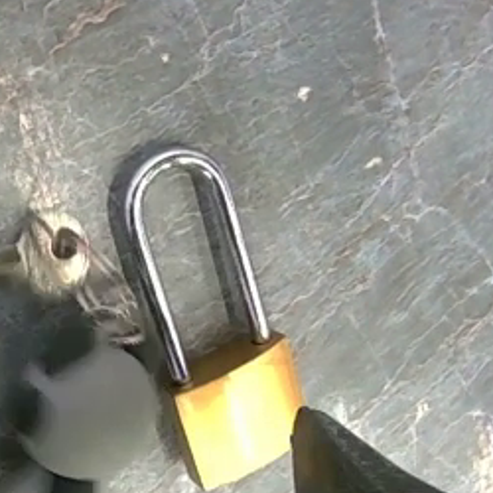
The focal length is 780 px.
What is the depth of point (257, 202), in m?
0.17
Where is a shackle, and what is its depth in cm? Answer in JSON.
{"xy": [178, 156], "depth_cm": 15.4}
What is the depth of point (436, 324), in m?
0.20
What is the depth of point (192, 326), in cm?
17.1
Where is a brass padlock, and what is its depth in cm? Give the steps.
Position in the image: (239, 397)
Edge pixels: (169, 148), (257, 468)
Span in the image = sqrt((257 - 169)^2 + (468 - 148)^2) = 332 px
Real span ≈ 7.2 cm
Distance from the camera = focal length * real span / span in the image = 780 * 7.2 / 332 = 16.9 cm
